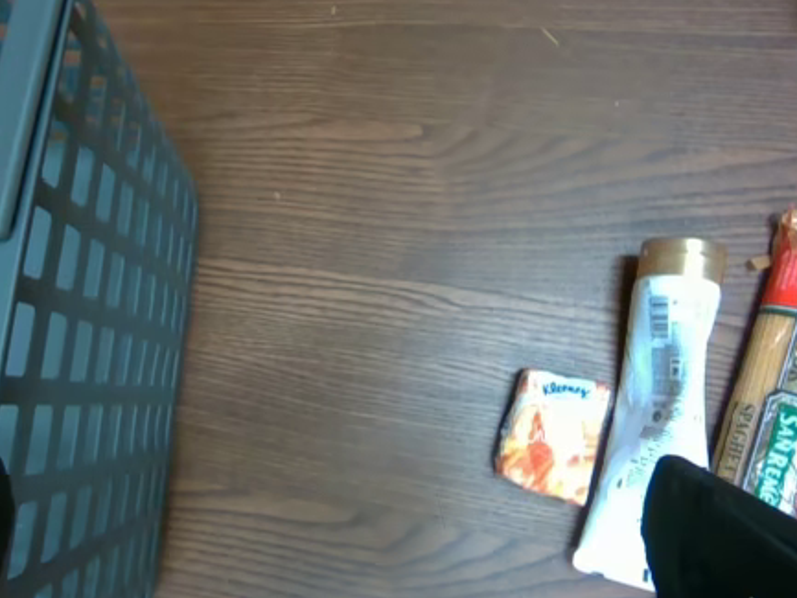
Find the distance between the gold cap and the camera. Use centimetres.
Approx. 36.2cm
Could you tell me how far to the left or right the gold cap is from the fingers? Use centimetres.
Right: 21.9cm
